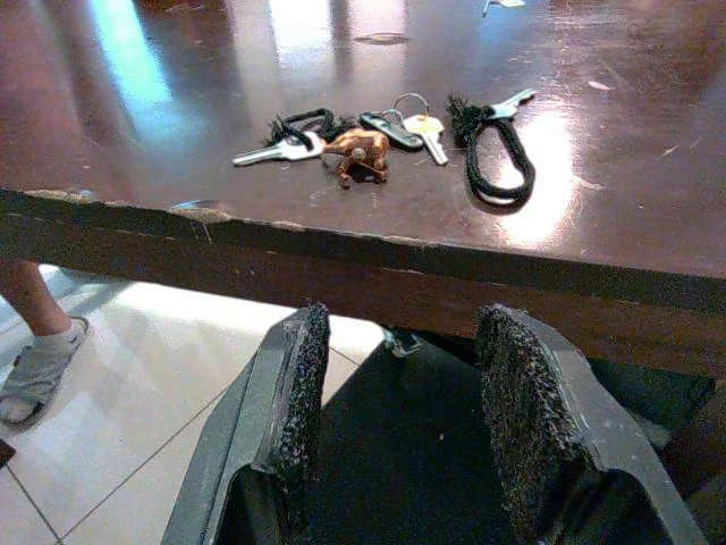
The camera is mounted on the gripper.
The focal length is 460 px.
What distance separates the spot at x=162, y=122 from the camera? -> Its depth is about 285 millimeters.
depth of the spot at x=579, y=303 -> 185 millimeters, roughly.
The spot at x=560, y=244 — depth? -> I'd say 180 millimeters.
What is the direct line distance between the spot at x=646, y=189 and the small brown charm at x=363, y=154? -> Straight line: 128 millimeters.
